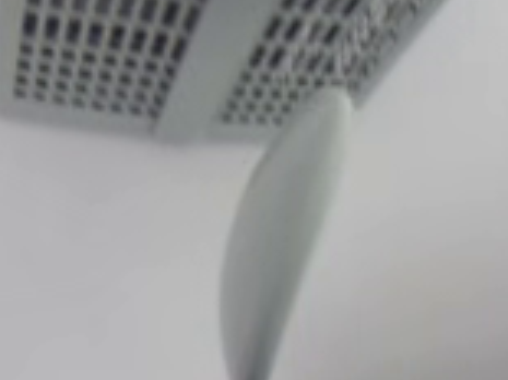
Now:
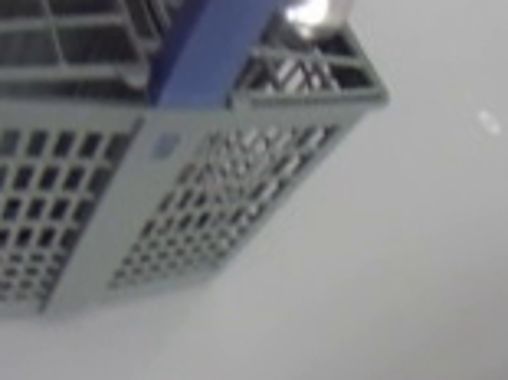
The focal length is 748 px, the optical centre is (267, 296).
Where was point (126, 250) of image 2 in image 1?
[236, 77]
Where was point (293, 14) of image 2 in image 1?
out of view
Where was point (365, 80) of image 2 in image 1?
out of view
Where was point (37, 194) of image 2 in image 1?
out of view
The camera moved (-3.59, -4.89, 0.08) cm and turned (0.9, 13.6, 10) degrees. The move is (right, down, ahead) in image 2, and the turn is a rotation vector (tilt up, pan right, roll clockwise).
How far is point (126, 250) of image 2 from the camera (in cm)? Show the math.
In image 1: (236, 77)
Lens distortion: too large to triangulate
Estimated depth ~ 23.5 cm
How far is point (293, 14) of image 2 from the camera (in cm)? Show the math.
In image 1: out of view, so can't triangulate
Estimated depth ~ 20.0 cm
